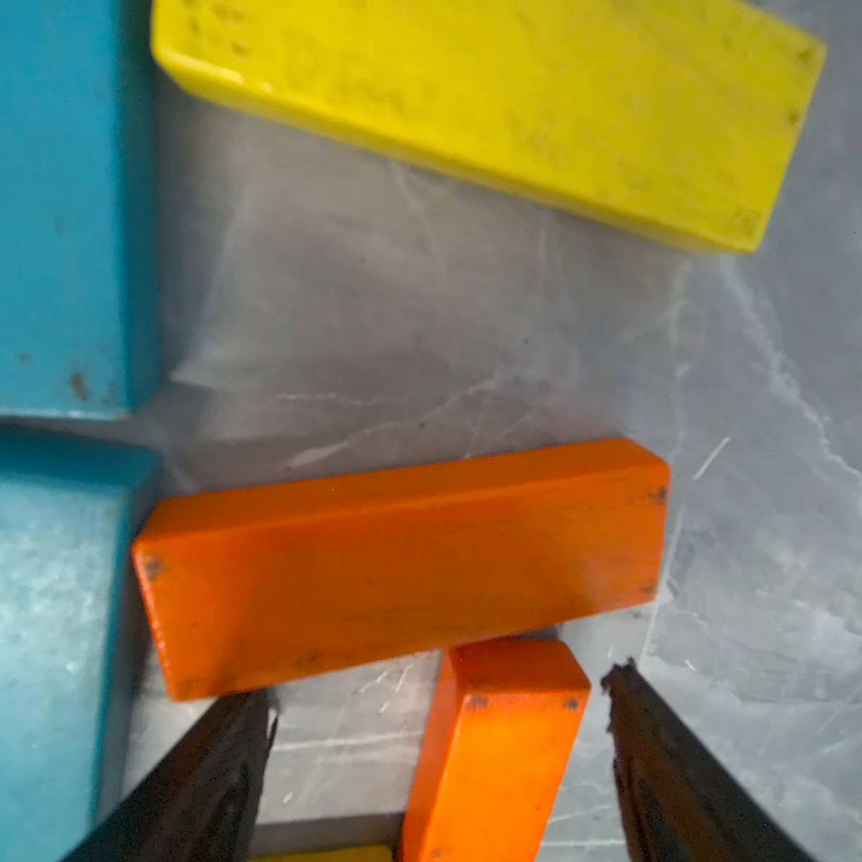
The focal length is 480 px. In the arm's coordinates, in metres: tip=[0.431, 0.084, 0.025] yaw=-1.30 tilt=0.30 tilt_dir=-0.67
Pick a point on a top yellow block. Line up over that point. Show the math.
Top yellow block: pixel (481, 111)
Going straight down, the gripper lands at: (443, 697)
Offset right in the picture ≈ 0.003 m
Offset up in the picture ≈ 0.095 m
Picture right, in the arm's axes = (cos(yaw), sin(yaw)) = (cos(-1.30), sin(-1.30)) = (0.267, -0.964)
Picture up, in the arm's axes = (-sin(yaw), cos(yaw)) = (0.964, 0.267)
Move = offset right × picture right + offset up × picture up = 0.003 × (0.267, -0.964) + 0.095 × (0.964, 0.267) = (0.092, 0.022) m
Target = tip + move = (0.431, 0.084) + (0.092, 0.022) = (0.523, 0.106) m
Length of the move = √(0.092² + 0.022²) = 0.095 m
Lined up already (within 0.02 m)? 0.095 ≥ 0.02, so no
